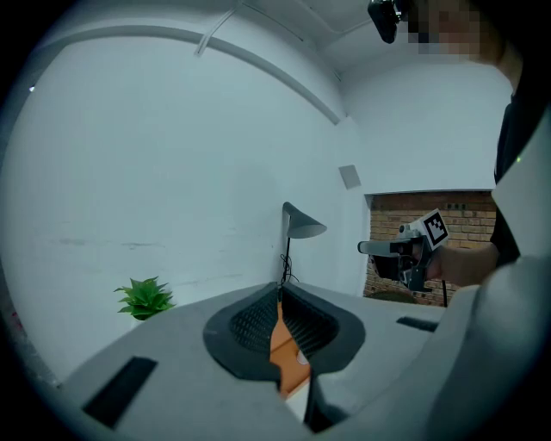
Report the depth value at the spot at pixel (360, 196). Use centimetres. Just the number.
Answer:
105.9
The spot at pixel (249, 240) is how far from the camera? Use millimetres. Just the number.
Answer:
578
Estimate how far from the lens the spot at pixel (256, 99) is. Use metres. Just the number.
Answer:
0.556
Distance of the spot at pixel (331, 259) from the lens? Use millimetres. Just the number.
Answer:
1010
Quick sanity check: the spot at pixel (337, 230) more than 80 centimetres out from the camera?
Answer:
yes
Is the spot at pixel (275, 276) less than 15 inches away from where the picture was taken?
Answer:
no
